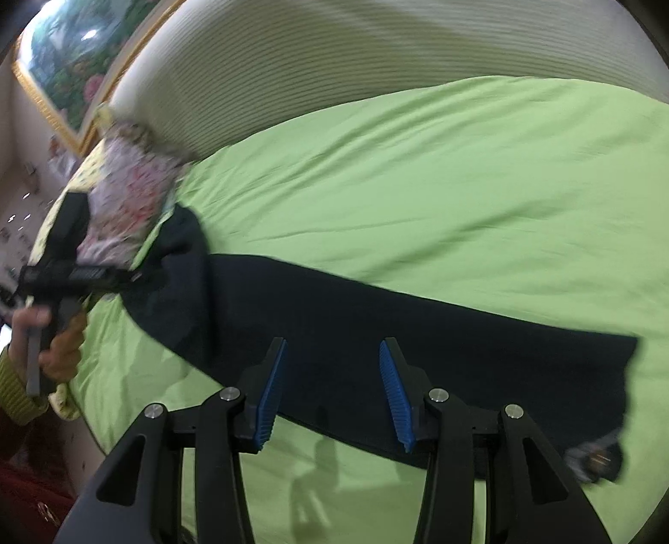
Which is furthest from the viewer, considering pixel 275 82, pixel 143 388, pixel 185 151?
pixel 185 151

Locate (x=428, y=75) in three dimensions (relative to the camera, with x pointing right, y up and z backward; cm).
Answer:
(15.2, 32.0, -31.9)

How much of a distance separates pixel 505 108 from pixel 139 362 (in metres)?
0.646

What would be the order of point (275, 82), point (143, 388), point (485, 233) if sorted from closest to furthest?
point (485, 233), point (143, 388), point (275, 82)

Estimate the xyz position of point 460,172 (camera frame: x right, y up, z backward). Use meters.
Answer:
(0.143, 0.113, -0.259)

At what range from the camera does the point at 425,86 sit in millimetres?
339

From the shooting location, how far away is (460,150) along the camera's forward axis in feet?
0.891

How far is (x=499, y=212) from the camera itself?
0.711 feet

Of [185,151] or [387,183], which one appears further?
[185,151]

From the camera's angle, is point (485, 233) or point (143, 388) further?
point (143, 388)

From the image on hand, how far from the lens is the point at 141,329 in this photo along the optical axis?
1.068 feet

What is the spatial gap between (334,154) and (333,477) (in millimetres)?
384

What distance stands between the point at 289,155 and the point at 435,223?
0.265m

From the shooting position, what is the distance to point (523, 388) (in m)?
0.131

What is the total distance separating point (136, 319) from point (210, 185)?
28.9cm

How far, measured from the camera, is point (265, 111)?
433mm

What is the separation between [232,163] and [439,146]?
0.378 meters

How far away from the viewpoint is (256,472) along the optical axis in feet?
0.620

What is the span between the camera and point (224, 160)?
18.72 inches

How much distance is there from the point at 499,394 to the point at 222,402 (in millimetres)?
166

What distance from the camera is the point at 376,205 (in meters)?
0.290

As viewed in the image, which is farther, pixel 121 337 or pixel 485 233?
pixel 121 337

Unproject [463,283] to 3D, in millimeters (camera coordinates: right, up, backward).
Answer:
(111, -9, -208)
